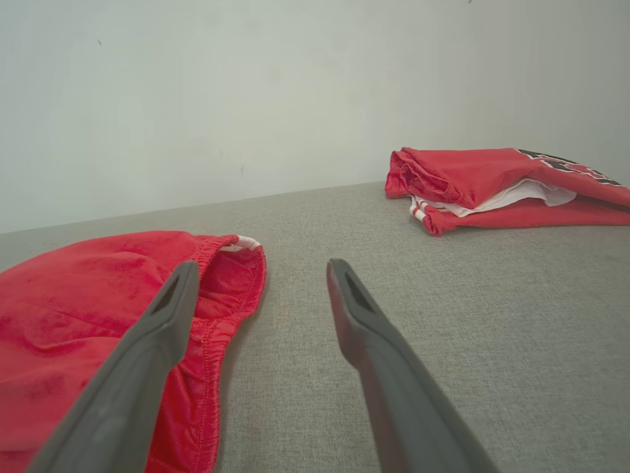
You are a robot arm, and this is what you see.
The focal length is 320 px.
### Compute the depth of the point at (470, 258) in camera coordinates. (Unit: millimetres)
It's roughly 270 millimetres from the lens.

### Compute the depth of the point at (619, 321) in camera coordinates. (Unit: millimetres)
It's roughly 206 millimetres from the lens.

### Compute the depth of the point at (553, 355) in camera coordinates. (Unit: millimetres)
It's roughly 190 millimetres from the lens.

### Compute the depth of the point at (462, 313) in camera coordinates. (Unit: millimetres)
It's roughly 220 millimetres from the lens.

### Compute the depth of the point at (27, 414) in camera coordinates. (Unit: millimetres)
It's roughly 135 millimetres from the lens.

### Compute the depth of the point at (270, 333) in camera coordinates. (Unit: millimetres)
It's roughly 215 millimetres from the lens.

